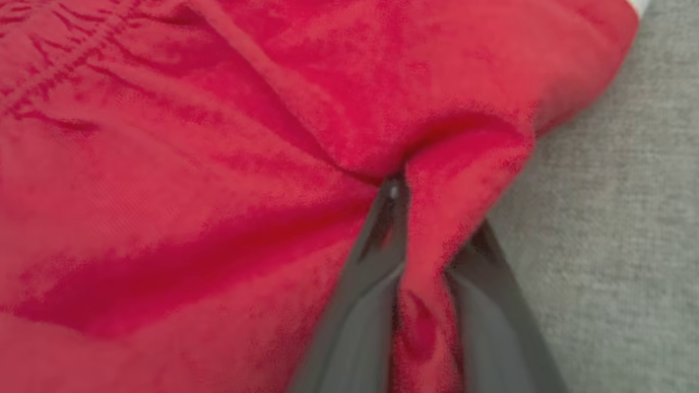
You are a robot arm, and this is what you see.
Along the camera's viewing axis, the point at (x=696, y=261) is 7.6 cm out.
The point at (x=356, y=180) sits 10.7 cm from the camera.
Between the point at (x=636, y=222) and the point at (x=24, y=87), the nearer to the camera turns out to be the point at (x=636, y=222).
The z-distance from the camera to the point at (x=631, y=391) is 7.3 cm.
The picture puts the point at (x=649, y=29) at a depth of 10.1 cm.
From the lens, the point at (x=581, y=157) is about 9.3 cm away.
